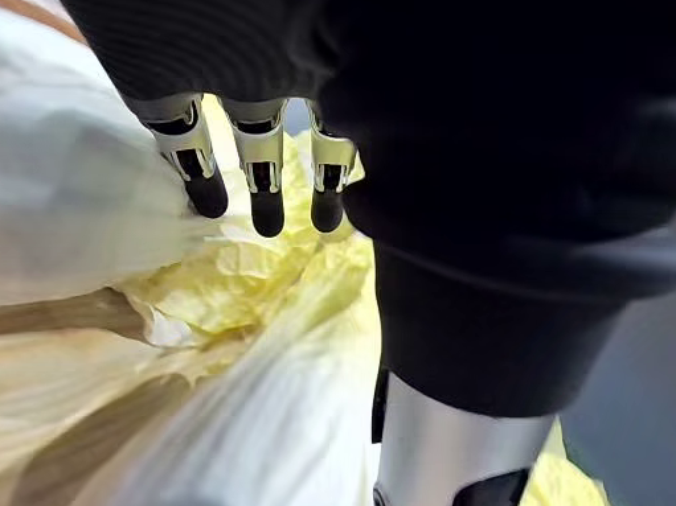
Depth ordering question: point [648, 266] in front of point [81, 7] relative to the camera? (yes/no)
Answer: Yes
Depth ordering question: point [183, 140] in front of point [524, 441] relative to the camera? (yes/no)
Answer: No
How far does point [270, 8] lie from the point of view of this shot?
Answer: The distance between the lens and point [270, 8] is 6.2 cm.
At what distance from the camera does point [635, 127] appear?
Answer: Looking through the camera, point [635, 127] is about 4.4 cm away.
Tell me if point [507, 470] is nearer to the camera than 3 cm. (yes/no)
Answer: No
